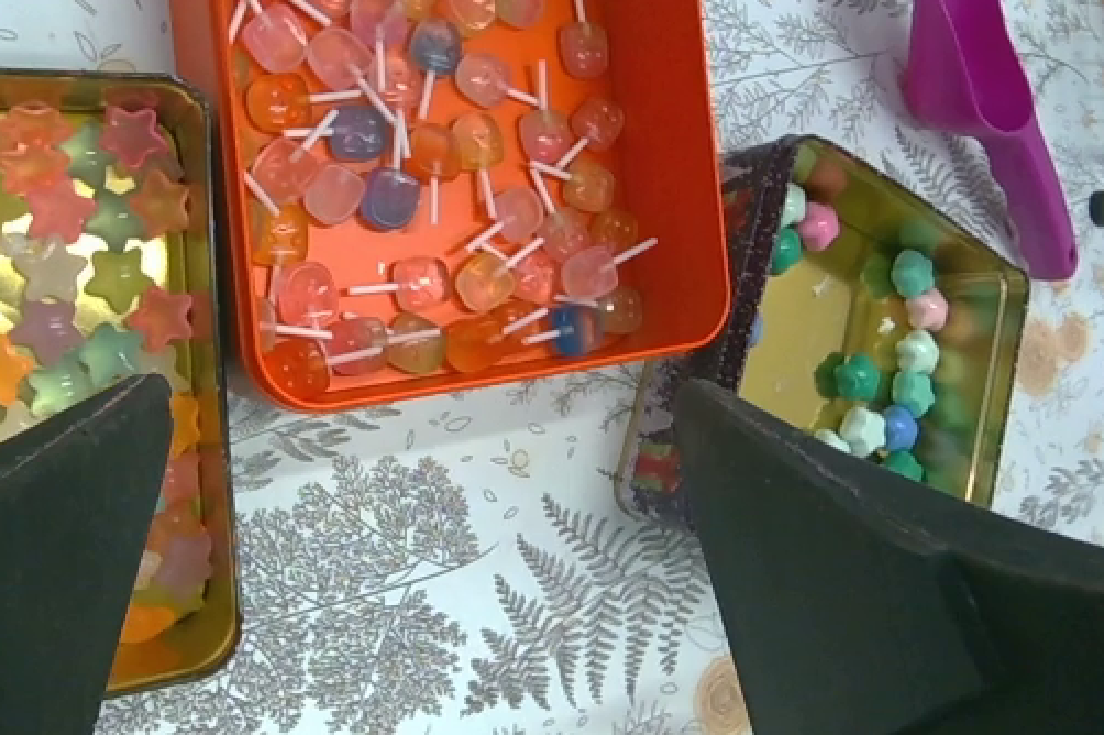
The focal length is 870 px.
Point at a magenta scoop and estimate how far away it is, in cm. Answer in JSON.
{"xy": [966, 82], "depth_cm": 41.4}
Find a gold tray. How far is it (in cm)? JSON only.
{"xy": [194, 648], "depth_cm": 25.5}
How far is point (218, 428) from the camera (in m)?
0.246
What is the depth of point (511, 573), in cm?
34.4
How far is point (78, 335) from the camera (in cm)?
26.9
